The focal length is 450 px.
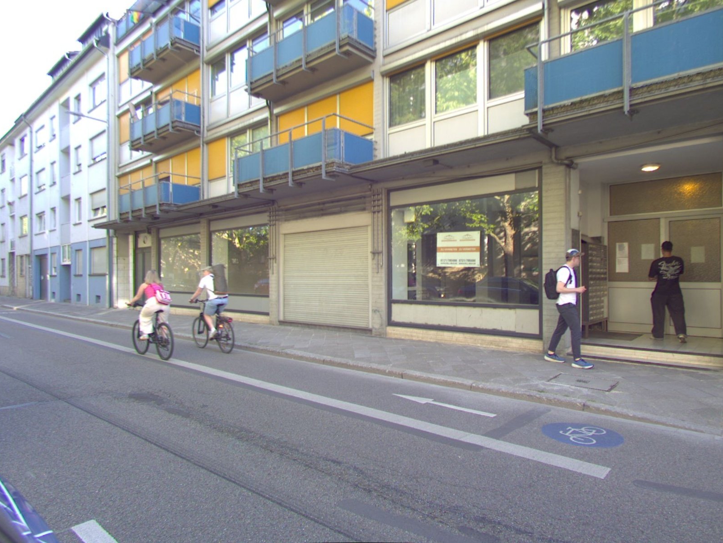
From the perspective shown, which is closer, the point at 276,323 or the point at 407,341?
the point at 407,341

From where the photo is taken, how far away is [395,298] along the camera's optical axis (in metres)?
10.5

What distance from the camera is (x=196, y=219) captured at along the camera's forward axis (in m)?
15.9

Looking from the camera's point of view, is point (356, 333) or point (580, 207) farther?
point (356, 333)

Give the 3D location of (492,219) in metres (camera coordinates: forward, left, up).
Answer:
(14.22, -4.15, 1.61)

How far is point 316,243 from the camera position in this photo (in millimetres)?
12095

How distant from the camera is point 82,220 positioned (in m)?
24.4

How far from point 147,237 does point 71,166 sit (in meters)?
10.8

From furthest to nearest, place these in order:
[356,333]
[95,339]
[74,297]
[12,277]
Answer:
1. [12,277]
2. [74,297]
3. [95,339]
4. [356,333]

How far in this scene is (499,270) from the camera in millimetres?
14827

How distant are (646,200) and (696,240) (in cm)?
116

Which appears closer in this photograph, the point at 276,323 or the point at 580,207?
the point at 580,207

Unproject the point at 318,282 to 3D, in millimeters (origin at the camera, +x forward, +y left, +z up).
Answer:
(12053, 1139, -285)

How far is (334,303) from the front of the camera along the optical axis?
11648 mm

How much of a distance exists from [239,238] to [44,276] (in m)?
21.3

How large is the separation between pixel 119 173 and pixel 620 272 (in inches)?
829

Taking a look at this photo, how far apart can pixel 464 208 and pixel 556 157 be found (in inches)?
110

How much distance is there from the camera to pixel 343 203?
37.4 ft

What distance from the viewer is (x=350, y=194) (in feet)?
36.8

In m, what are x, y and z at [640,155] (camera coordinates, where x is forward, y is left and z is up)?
(7.49, -4.66, 1.88)

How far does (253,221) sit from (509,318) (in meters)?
8.64

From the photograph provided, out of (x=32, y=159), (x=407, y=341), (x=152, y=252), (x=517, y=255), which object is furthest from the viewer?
(x=32, y=159)

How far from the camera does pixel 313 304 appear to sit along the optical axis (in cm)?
1210
